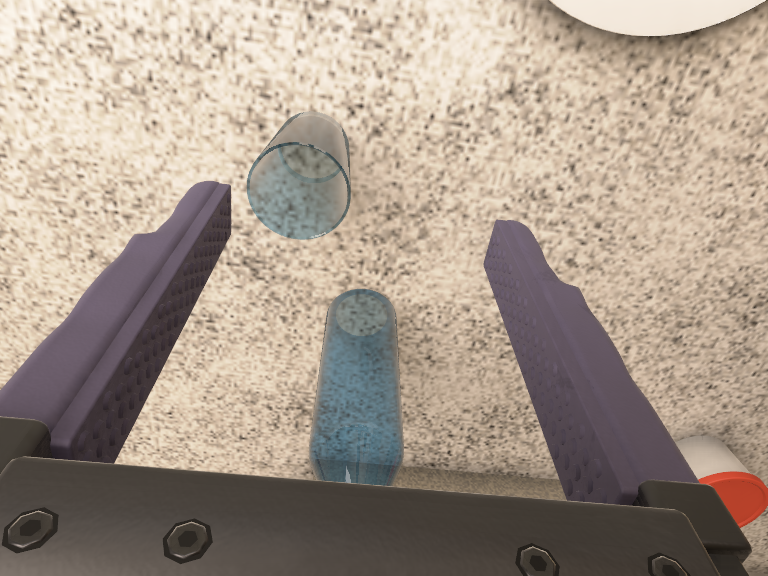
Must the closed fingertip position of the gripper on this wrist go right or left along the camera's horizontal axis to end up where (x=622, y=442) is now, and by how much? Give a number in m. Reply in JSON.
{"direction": "right", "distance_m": 0.047}

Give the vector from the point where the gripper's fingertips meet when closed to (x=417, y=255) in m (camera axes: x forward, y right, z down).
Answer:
(0.333, 0.038, -0.011)

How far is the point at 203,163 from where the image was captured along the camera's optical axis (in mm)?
449

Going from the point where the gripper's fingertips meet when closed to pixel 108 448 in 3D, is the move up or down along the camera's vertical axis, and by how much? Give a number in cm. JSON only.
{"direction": "down", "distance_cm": 4.6}

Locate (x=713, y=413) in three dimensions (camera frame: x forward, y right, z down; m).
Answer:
(0.617, 0.383, 0.146)

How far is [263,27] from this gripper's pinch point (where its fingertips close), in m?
0.298

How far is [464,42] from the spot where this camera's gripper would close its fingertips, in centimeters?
29.6

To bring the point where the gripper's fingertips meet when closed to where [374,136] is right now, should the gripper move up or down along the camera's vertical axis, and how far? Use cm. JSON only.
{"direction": "up", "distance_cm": 10.6}

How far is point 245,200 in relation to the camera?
0.468 metres

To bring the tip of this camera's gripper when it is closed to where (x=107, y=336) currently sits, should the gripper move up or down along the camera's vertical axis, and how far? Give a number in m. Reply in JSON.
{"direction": "down", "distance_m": 0.028}

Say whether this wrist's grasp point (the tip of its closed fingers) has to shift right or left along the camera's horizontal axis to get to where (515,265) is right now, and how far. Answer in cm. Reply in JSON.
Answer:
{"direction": "right", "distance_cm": 4.2}

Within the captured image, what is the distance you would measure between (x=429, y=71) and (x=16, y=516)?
16.27 inches

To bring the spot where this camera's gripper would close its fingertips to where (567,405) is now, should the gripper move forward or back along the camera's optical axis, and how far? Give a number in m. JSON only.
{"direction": "back", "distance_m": 0.064}

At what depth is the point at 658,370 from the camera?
580 millimetres

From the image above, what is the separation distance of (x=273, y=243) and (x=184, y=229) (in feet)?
1.202

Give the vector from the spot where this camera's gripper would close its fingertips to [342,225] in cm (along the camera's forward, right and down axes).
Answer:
(31.5, -3.1, -3.7)

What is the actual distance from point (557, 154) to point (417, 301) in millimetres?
187

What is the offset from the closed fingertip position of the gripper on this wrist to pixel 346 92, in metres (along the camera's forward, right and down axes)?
(0.253, -0.023, -0.135)

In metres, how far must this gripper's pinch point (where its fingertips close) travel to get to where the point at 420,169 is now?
0.302

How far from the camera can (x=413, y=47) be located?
40.3 cm
